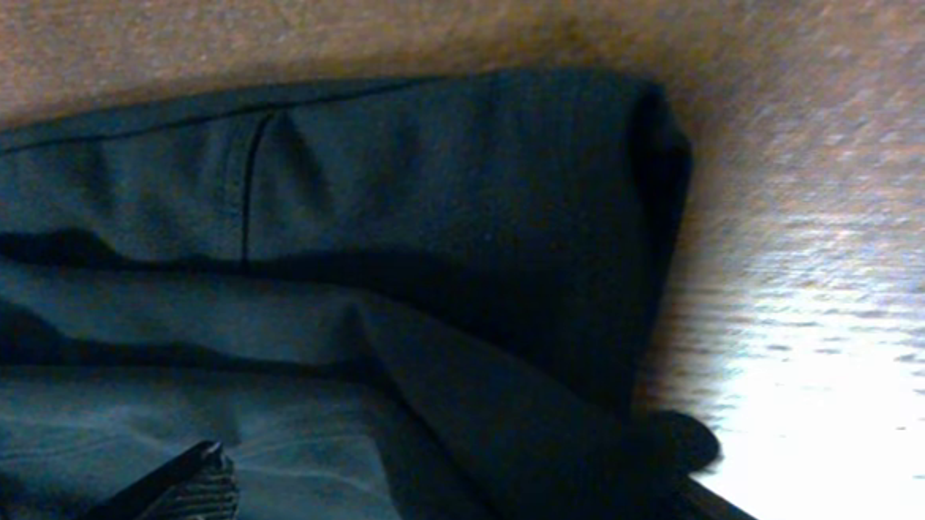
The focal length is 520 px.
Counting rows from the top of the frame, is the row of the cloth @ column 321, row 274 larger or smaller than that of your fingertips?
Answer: Smaller.
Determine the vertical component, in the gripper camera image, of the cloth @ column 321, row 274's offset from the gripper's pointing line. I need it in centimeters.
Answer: Up by 3.1 cm.
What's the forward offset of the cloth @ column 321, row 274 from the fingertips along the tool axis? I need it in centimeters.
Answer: 1.9 cm.
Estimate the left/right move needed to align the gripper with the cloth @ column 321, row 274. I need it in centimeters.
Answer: Left by 1.8 cm.
